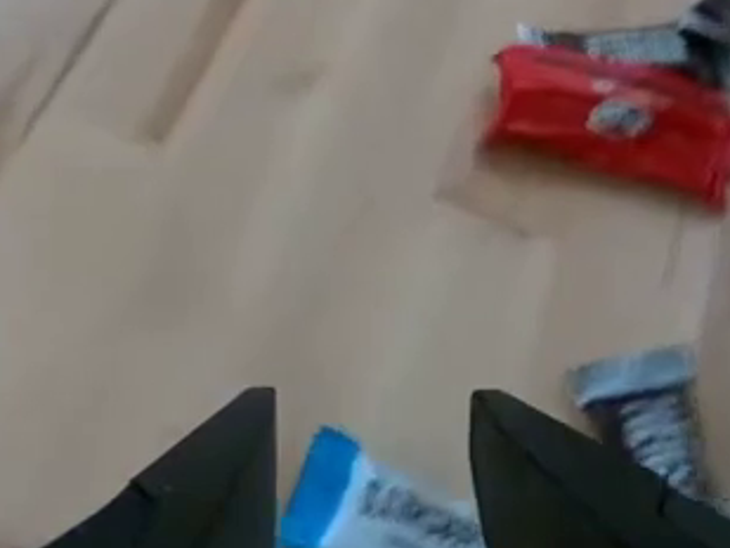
What depth would a depth sensor at the camera report for pixel 317,131 in cm?
25.8 cm
Estimate depth: pixel 695,388. In cm, please.
23.0 cm
the depth at pixel 282,539 in cm?
19.0 cm
